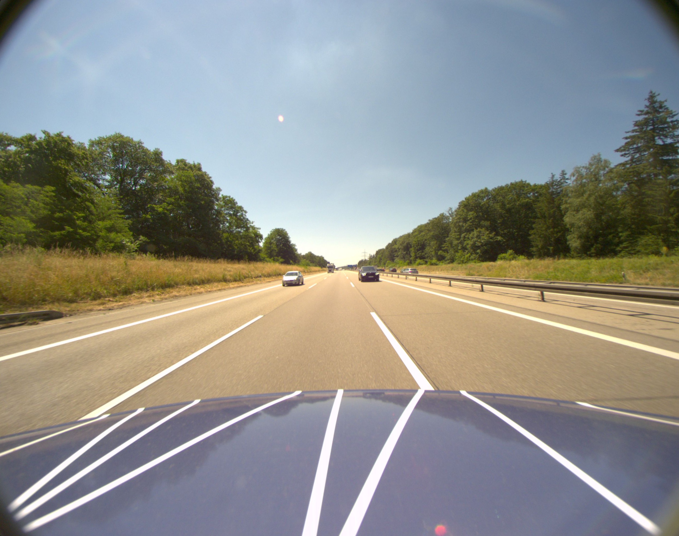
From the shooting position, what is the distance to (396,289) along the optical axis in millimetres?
17207

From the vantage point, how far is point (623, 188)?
1608 inches

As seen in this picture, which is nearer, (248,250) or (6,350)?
(6,350)

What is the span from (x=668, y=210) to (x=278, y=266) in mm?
66973

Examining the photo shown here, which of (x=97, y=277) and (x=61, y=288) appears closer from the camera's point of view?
(x=61, y=288)

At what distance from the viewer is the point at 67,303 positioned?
34.7 ft

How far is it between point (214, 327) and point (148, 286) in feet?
38.7

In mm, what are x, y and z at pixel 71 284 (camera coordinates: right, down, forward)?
(-12844, 654, 11375)

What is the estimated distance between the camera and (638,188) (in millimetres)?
41888

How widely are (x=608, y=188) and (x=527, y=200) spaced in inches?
861

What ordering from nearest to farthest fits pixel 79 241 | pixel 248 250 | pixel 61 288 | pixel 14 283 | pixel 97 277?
pixel 14 283 < pixel 61 288 < pixel 97 277 < pixel 79 241 < pixel 248 250

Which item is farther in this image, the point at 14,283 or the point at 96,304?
the point at 96,304

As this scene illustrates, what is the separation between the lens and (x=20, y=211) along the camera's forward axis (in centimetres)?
1898

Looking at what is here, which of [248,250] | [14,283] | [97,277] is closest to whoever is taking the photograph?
[14,283]

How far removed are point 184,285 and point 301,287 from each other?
365 inches

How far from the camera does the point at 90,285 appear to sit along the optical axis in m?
12.1

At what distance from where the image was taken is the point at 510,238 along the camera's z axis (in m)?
66.9

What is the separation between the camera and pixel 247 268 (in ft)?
115

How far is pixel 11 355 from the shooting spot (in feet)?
17.5

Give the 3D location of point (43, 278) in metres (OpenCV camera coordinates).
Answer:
(-13.18, 0.36, 10.56)

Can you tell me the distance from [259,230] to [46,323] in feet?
206

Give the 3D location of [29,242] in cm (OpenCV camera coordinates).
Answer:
(-2438, -221, 1867)

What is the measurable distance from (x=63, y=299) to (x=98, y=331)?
5.65 m
